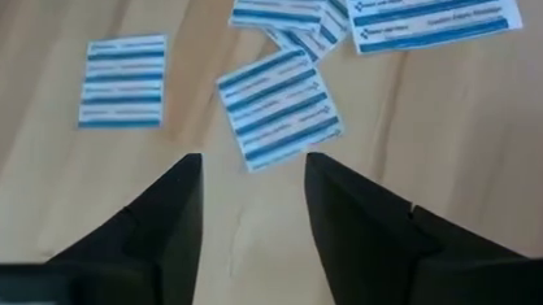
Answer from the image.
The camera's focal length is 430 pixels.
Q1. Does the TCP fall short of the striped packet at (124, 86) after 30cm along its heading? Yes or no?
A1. No

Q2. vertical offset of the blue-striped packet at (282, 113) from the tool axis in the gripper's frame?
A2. Down 3.9cm

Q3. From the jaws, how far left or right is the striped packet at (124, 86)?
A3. Left 7.7cm

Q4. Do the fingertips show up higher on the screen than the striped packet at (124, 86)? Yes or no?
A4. No

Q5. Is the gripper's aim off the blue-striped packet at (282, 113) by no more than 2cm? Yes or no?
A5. No

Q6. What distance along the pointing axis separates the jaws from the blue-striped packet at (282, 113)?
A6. About 14.0cm

